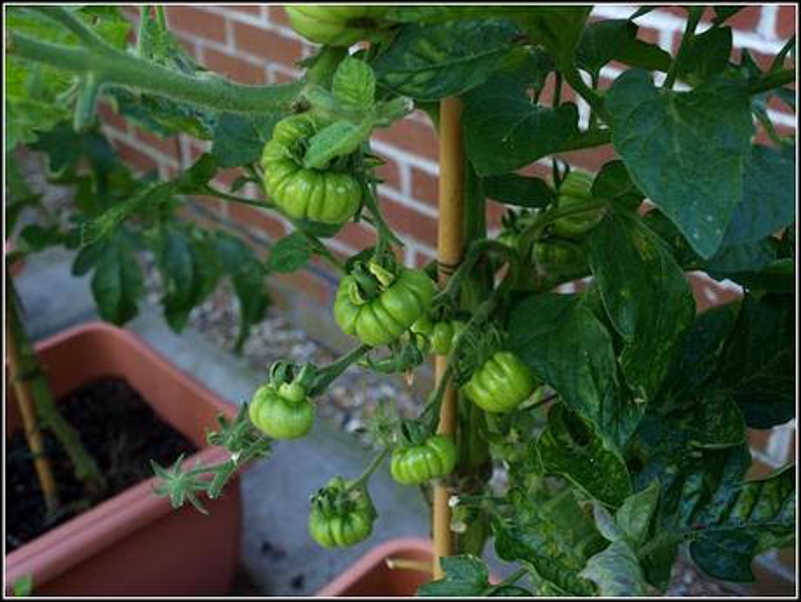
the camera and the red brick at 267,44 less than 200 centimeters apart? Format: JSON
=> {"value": false}
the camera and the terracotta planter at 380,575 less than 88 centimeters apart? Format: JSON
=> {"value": false}
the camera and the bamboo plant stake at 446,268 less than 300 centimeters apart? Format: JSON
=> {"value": true}
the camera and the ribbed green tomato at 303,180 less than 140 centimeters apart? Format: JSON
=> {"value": true}
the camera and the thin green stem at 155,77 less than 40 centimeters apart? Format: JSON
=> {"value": false}
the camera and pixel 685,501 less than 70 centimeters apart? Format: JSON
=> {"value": false}
